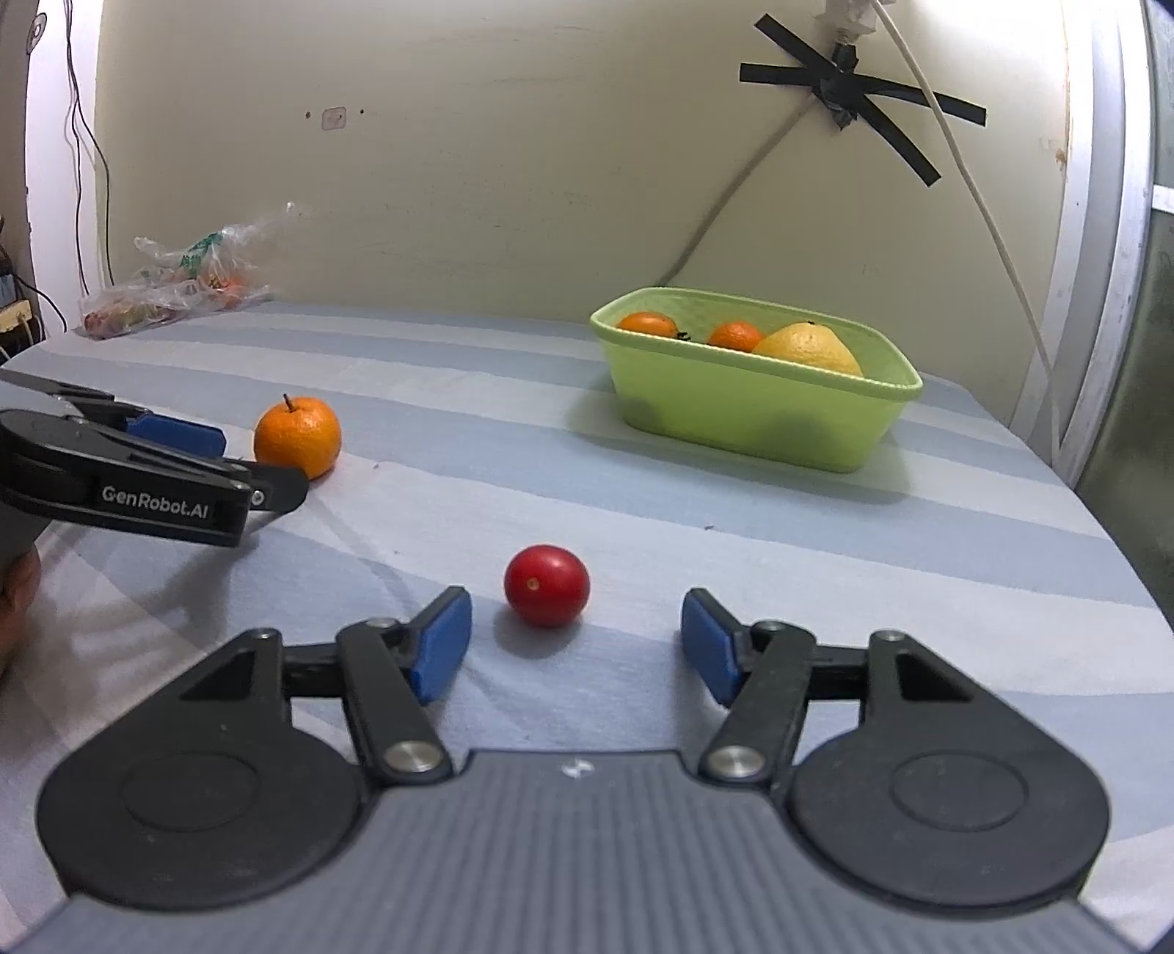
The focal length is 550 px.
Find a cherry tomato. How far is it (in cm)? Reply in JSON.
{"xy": [547, 584], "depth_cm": 15.0}
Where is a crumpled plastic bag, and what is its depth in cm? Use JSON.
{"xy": [177, 294], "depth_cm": 49.0}
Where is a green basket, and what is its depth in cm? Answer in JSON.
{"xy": [764, 423], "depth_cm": 25.0}
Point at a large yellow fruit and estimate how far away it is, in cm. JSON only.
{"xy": [808, 349], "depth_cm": 24.4}
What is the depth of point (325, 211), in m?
0.52
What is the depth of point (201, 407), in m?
0.29
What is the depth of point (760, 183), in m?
0.42
